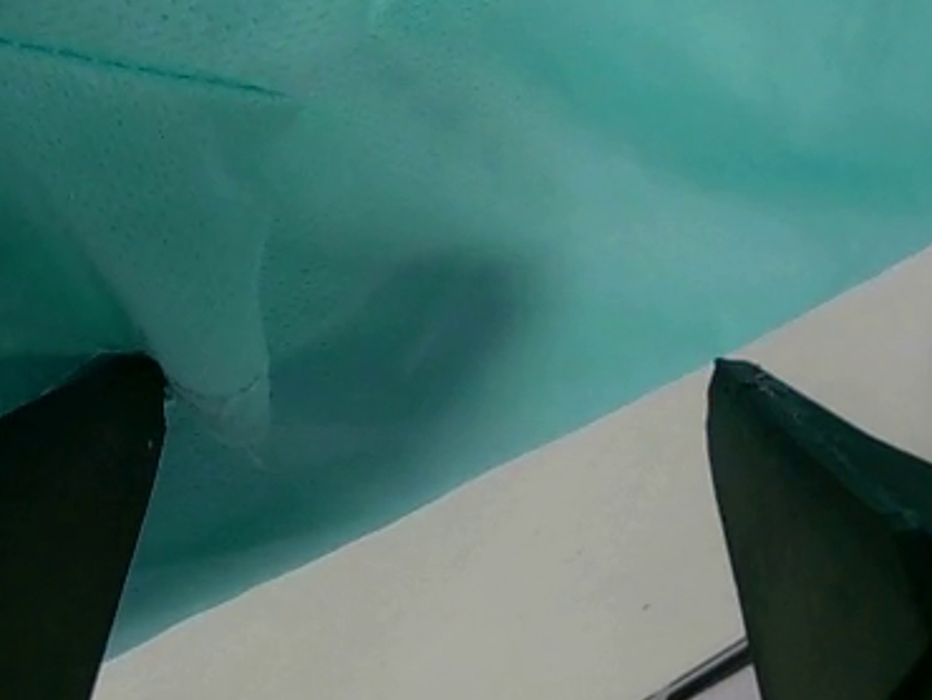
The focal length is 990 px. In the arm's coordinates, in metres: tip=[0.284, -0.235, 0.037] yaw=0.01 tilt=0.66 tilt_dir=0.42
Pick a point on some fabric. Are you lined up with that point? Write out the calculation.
Fabric: pixel (416, 46)
Where the gripper would land, going straight down: (346, 297)
Gap right in the picture ≈ 0.013 m
Gap up in the picture ≈ 0.042 m
Picture right, in the arm's axes = (cos(yaw), sin(yaw)) = (cos(0.01), sin(0.01)) = (1.000, 0.010)
Picture up, in the arm's axes = (-sin(yaw), cos(yaw)) = (-0.010, 1.000)
Move = gap right * picture right + gap up * picture up = 0.013 * (1.000, 0.010) + 0.042 * (-0.010, 1.000) = (0.013, 0.042) m
Goal = tip + move = (0.284, -0.235) + (0.013, 0.042) = (0.297, -0.193) m
Distance to move = sqrt(0.013^2 + 0.042^2) = 0.044 m
Lined up (within 0.02 m)? 0.044 >= 0.02, so no
